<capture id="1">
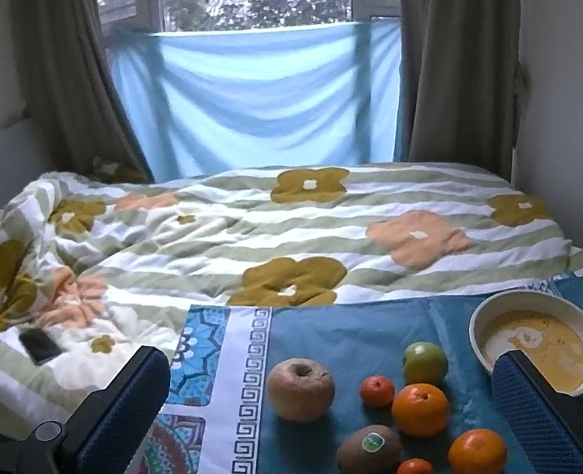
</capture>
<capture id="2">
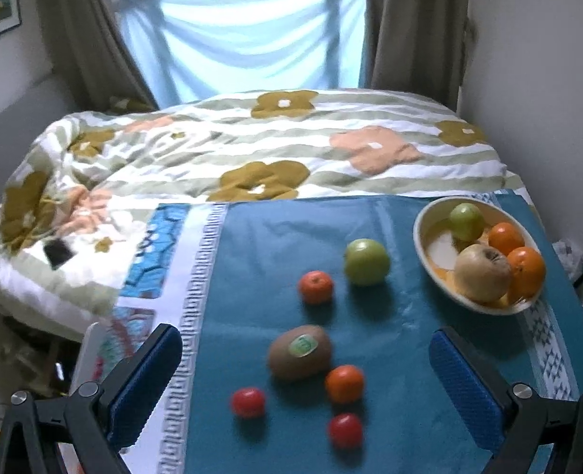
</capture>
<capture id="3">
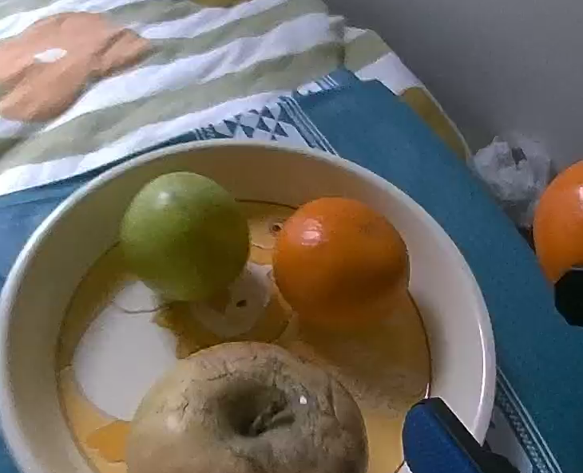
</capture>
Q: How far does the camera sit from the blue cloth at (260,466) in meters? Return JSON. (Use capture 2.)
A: {"result_m": 0.206}
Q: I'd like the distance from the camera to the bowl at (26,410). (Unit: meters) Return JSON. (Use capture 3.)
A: {"result_m": 0.149}
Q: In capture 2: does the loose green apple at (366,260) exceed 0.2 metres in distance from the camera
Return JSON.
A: {"result": true}
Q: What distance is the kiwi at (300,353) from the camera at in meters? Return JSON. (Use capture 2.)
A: {"result_m": 0.250}
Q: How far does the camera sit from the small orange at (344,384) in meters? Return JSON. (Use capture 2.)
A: {"result_m": 0.232}
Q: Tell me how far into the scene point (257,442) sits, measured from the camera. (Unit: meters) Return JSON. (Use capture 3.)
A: {"result_m": 0.119}
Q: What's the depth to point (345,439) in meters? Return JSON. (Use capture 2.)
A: {"result_m": 0.204}
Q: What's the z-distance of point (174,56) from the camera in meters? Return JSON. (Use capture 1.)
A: {"result_m": 1.497}
